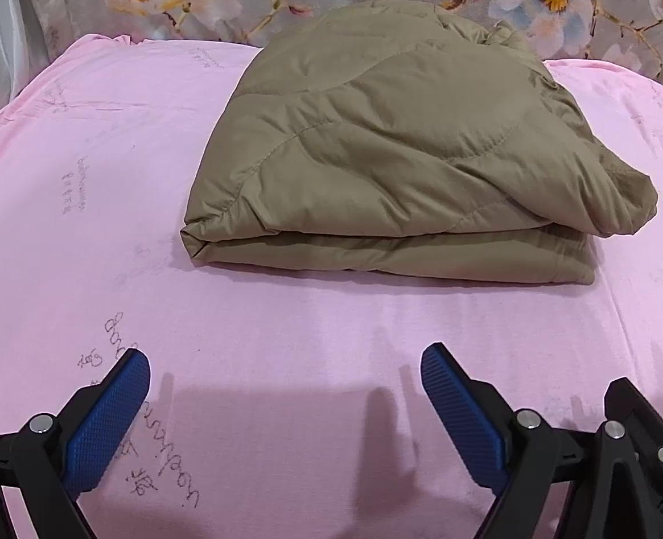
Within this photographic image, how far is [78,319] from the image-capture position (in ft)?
0.51

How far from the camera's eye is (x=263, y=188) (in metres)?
0.15

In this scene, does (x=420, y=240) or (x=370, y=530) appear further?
(x=420, y=240)

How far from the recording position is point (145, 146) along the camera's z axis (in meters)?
0.28

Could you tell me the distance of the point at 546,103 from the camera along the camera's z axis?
15.0cm

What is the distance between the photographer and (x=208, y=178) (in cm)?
16.8

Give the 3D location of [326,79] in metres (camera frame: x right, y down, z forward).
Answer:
(0.000, -0.105, 0.174)

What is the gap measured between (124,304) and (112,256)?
0.04 meters

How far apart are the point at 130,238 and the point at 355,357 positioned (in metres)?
0.16

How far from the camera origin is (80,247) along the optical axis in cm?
19.3

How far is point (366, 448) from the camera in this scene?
12.0 centimetres

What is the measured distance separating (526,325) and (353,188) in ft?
0.36

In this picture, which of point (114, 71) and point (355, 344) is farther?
point (114, 71)

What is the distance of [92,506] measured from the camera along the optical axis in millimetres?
92

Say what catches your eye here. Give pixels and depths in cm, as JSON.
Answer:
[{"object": "pink sheet", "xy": [28, 276], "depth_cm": 17.2}, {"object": "khaki quilted jacket", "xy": [398, 151], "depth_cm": 14.2}]

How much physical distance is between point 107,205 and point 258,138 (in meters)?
0.15

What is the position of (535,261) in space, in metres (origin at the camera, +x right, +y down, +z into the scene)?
(0.104, -0.002, 0.156)

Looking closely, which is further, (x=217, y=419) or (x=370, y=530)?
(x=217, y=419)
